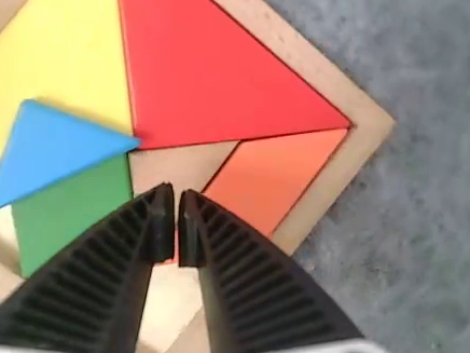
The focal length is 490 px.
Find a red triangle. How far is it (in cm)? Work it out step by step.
Pixel: (206, 83)
Edges: (135, 129), (232, 18)
Span in pixels = sqrt((232 - 135)^2 + (129 - 18)^2) = 147 px
Physical span ≈ 4.5 cm
Distance from the camera = focal length * physical span / span in pixels = 490 * 4.5 / 147 = 15.0 cm
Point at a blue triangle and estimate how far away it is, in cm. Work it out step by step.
Pixel: (53, 145)
Edges: (27, 101), (61, 178)
Span in pixels = sqrt((61 - 27)^2 + (178 - 101)^2) = 84 px
Physical span ≈ 2.4 cm
Distance from the camera = focal length * physical span / span in pixels = 490 * 2.4 / 84 = 14.0 cm
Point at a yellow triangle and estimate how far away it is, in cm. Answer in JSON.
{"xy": [57, 54], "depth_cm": 14.5}
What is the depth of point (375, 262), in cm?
17.0
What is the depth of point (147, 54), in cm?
14.7
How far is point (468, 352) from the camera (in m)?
0.18
